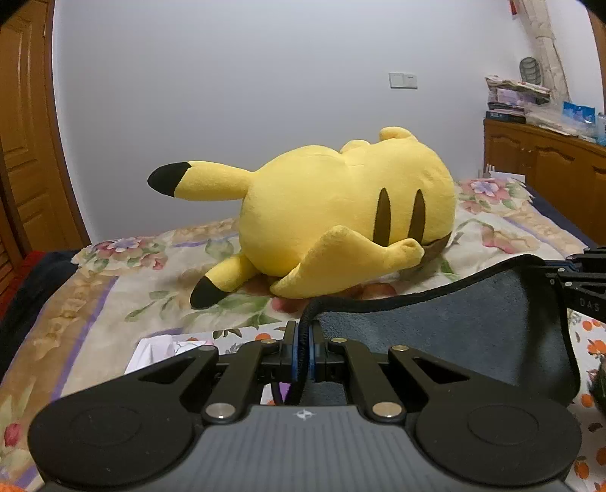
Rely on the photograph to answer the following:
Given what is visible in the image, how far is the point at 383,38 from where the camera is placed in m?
1.13

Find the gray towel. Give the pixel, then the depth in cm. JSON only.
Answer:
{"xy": [447, 333], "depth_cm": 20.2}

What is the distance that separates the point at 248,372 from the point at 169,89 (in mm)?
1552

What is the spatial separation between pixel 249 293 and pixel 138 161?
1.29 meters

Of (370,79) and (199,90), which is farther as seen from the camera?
(370,79)

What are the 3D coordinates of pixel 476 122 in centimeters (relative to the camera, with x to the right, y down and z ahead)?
(109.4, -90.1, 140.3)

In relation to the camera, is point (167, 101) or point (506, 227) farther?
point (167, 101)

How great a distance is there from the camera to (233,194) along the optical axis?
42.0cm

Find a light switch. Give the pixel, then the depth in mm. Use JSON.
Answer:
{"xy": [402, 80], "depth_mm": 1262}

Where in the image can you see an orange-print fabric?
(591,352)

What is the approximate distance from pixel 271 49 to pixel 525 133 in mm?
1436

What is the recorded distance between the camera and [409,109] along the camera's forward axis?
1.35 metres

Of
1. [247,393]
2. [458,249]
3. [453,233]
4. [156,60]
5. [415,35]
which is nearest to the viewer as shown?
[247,393]

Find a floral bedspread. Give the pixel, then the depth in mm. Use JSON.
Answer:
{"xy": [125, 287], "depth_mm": 505}

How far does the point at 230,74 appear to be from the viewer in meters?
1.15

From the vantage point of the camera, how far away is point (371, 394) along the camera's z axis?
0.07 metres

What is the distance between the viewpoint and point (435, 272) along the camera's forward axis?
48.8 cm

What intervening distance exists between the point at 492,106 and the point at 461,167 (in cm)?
49.6

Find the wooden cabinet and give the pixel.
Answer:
[545, 166]

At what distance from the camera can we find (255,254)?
438 mm

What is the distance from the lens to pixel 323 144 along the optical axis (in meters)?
1.40

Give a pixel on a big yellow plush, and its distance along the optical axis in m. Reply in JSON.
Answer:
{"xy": [341, 212], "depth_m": 0.409}

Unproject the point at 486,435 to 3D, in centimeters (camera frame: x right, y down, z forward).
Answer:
(3.9, 3.8, 4.3)
